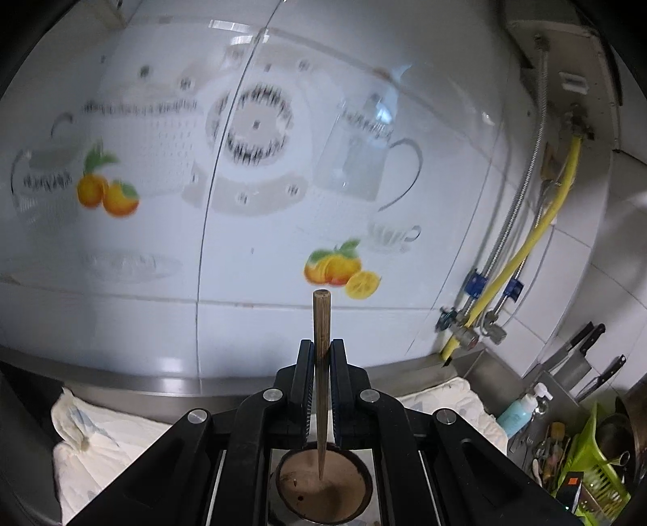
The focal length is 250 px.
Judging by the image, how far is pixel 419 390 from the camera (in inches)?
18.19

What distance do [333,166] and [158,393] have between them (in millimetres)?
297

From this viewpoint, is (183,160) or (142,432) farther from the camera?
(142,432)

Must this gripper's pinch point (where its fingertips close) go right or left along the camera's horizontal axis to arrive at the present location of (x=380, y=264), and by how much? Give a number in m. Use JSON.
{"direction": "right", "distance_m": 0.064}

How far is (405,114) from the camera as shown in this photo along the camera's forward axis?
198 millimetres

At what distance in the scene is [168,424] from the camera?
232mm

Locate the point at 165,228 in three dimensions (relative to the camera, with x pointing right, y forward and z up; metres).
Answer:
(-0.129, 0.170, 0.043)

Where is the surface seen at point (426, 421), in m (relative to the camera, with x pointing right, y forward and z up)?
(0.032, 0.064, -0.044)

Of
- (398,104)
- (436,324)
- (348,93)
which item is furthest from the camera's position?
(436,324)

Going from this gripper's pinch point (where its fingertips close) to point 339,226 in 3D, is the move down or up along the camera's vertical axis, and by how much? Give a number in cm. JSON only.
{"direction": "up", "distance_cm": 8.7}

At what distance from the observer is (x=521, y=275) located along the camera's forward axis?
46.1cm

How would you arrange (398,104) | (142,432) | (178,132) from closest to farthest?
(178,132), (398,104), (142,432)

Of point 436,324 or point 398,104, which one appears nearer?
point 398,104

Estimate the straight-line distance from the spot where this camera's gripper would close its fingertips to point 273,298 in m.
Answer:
0.127

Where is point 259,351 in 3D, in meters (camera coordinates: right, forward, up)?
(-0.074, 0.274, -0.081)

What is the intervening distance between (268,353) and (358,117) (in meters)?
0.265

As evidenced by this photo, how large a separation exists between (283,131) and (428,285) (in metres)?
0.277

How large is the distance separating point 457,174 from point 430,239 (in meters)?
0.093

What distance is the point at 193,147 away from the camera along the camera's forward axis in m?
0.149

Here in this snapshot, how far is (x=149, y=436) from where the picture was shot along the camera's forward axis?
21.8 centimetres

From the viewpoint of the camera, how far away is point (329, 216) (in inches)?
8.89

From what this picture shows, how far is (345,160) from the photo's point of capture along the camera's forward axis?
0.667ft

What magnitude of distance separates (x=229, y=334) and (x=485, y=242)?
0.402 m

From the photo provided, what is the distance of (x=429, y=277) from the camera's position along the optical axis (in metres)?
0.329

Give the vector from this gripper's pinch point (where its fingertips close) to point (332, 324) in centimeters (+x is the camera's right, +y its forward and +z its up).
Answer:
(1.0, 16.7, -1.8)

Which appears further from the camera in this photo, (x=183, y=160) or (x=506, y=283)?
(x=506, y=283)

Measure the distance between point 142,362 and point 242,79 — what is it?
295mm
